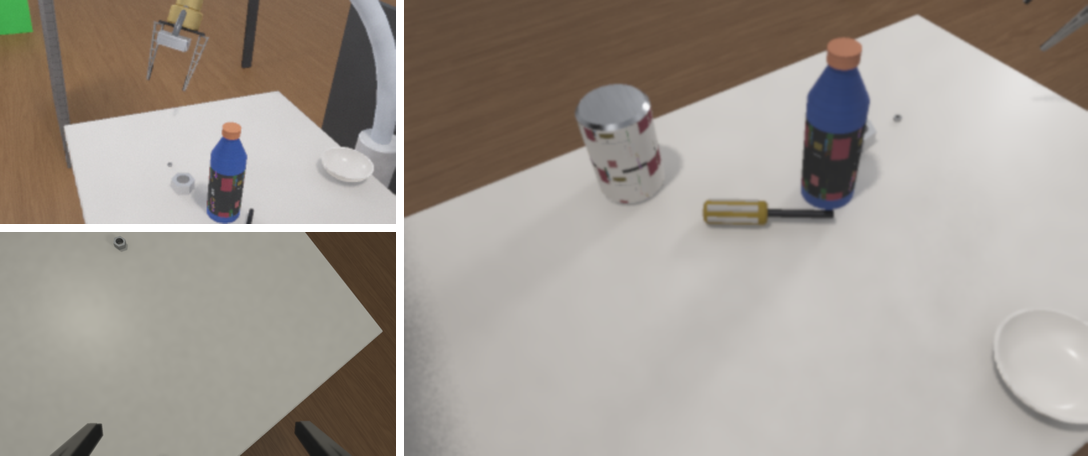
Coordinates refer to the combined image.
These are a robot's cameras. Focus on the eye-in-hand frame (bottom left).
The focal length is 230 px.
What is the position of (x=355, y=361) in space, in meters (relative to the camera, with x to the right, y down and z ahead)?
(0.815, 0.088, 1.189)

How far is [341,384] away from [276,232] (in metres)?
1.15

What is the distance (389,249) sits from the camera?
1.41m

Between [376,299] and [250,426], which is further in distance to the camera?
[376,299]

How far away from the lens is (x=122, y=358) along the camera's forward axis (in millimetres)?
187

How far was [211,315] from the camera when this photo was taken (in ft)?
0.69

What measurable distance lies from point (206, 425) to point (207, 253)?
0.520 feet

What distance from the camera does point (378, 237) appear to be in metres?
1.42

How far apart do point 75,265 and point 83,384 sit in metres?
0.10

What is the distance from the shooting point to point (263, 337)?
0.697 ft

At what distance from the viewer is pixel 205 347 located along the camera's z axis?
201 millimetres

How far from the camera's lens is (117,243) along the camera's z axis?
0.21 m

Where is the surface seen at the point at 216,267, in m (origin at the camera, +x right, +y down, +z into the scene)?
(0.018, -0.074, 0.221)

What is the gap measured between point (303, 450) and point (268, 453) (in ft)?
0.56

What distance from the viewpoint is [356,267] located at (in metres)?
1.33

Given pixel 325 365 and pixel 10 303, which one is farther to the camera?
pixel 325 365

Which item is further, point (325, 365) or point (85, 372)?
point (325, 365)
